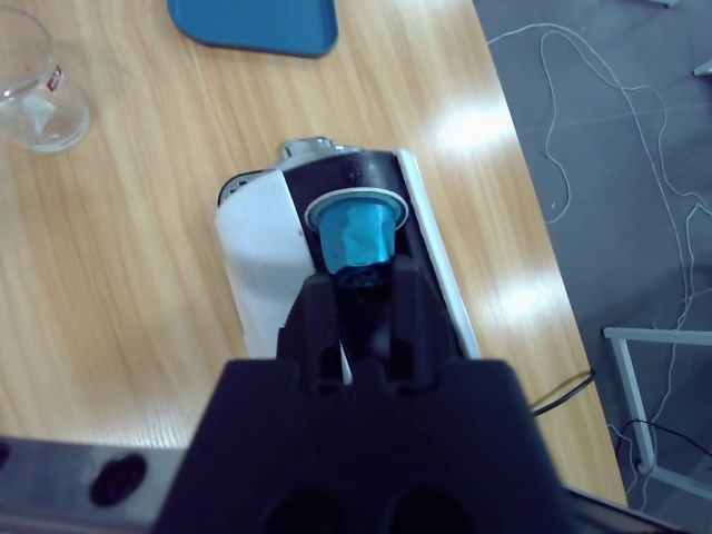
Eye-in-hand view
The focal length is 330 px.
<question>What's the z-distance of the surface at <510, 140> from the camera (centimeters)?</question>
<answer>Roughly 46.7 centimeters</answer>
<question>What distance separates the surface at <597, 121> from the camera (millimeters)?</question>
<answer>Roughly 1759 millimeters</answer>
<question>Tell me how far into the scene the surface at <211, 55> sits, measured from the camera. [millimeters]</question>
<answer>Roughly 324 millimeters</answer>
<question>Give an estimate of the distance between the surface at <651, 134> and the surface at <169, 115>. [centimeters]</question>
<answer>Roughly 262.2 centimeters</answer>
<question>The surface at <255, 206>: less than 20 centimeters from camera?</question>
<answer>Yep</answer>
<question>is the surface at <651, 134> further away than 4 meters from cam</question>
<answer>Nope</answer>
